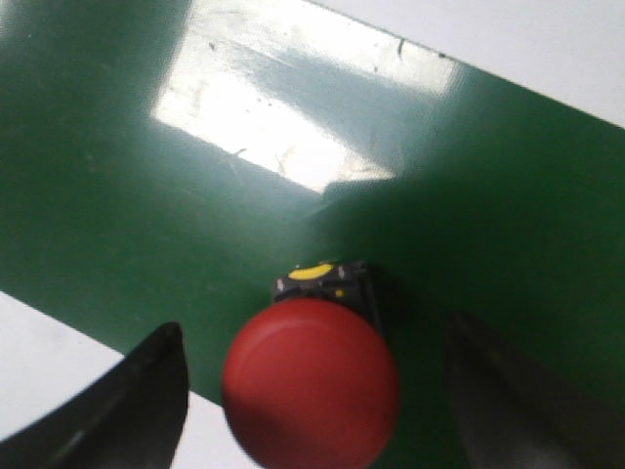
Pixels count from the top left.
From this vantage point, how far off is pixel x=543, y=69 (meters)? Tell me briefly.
From the lens, pixel x=543, y=69 is about 0.195 meters away.
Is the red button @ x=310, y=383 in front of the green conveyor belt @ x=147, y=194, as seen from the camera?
yes
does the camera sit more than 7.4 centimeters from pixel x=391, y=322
yes
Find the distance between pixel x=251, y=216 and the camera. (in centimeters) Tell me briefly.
From the lens, pixel x=251, y=216 is about 18.0 centimeters away.
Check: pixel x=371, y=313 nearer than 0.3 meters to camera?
yes
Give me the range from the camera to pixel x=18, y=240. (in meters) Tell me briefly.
Relative to the camera, pixel x=18, y=240 sits at a depth of 0.194 meters.
